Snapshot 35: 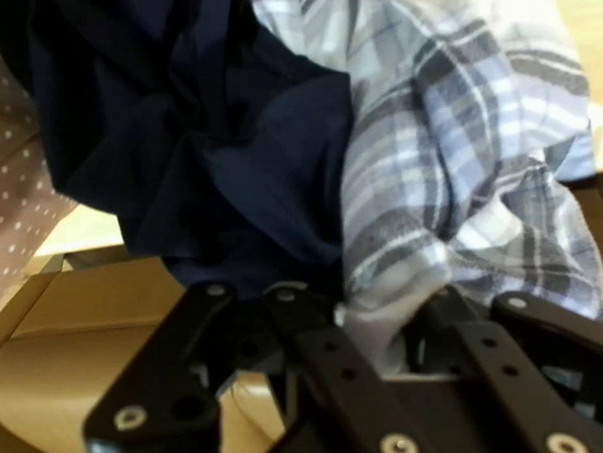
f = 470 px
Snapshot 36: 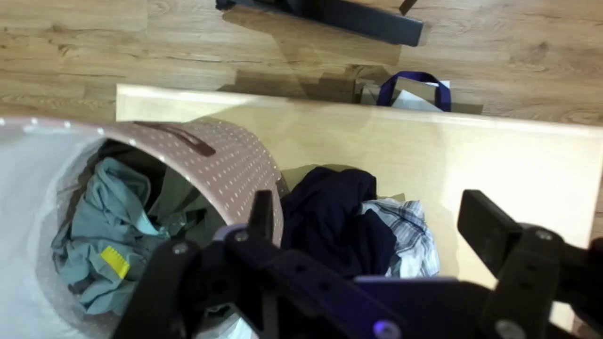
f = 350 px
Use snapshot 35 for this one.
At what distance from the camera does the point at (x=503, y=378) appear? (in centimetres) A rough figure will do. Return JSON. {"result_cm": 9}
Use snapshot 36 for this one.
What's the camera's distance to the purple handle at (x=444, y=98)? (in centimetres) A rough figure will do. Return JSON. {"result_cm": 100}
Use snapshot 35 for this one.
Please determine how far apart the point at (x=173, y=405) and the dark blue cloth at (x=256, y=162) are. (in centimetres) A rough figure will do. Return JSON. {"result_cm": 11}
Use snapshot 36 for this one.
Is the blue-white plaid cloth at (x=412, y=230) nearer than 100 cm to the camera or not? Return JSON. {"result": true}
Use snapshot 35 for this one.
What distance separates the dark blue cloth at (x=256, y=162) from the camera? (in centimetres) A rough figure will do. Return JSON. {"result_cm": 18}
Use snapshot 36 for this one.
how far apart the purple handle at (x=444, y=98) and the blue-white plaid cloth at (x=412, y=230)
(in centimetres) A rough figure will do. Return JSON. {"result_cm": 49}
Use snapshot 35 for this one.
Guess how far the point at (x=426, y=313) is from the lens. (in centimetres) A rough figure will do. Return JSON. {"result_cm": 12}
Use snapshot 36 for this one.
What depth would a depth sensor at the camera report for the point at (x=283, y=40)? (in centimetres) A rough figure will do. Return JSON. {"result_cm": 123}
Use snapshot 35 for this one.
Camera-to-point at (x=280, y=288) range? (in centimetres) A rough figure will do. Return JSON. {"result_cm": 13}
